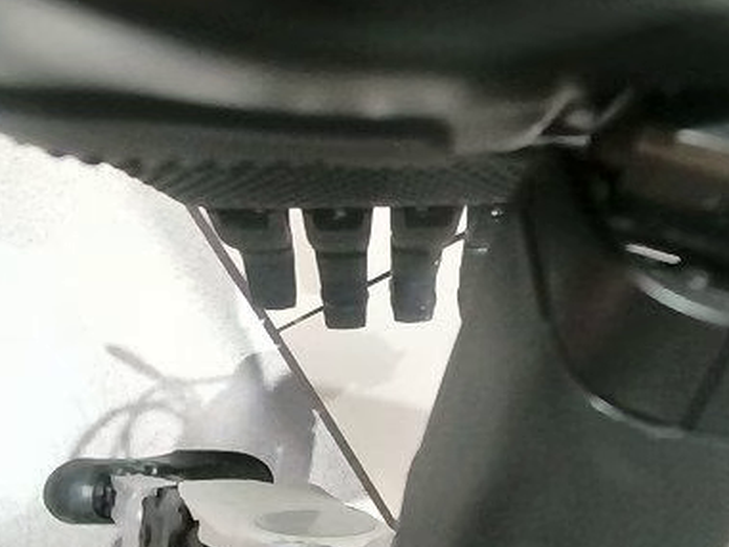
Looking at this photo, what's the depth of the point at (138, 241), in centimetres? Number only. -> 65.6
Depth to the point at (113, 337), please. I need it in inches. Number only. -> 24.7
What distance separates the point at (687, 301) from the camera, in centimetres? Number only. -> 4.5
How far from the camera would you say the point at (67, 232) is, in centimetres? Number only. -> 63.5
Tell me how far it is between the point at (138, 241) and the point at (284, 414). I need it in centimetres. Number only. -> 24.2
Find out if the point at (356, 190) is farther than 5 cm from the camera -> Yes
